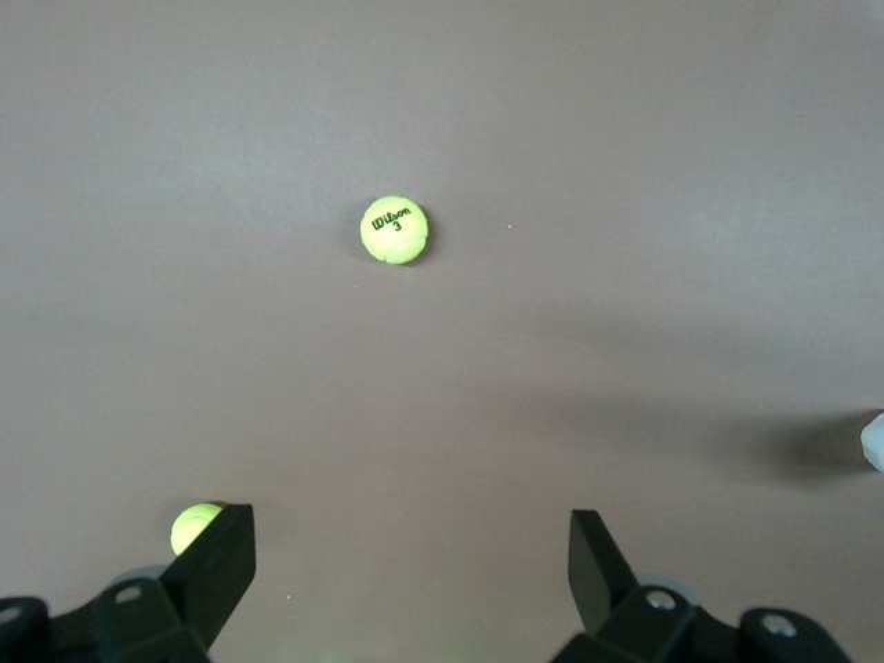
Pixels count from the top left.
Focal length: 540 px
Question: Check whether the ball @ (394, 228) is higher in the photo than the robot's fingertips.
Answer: yes

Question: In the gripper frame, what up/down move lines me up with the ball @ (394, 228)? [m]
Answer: 0.14 metres up

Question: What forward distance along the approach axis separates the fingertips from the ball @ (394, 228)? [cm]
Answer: 38 centimetres

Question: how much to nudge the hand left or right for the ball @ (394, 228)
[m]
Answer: 0.04 metres left

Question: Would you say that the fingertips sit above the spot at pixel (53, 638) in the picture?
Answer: yes

